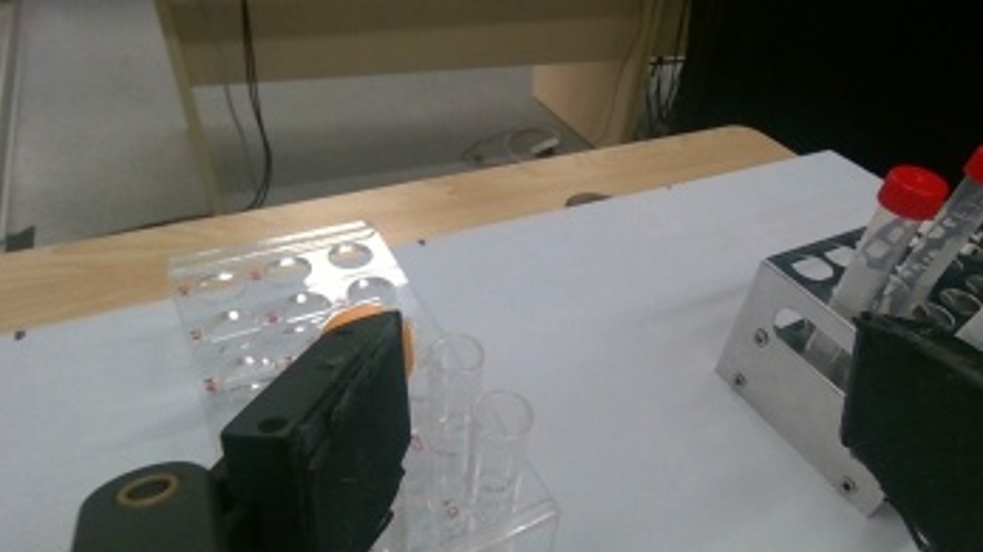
the red cap at (910, 193) how wide
Report lengths in millimetres.

21

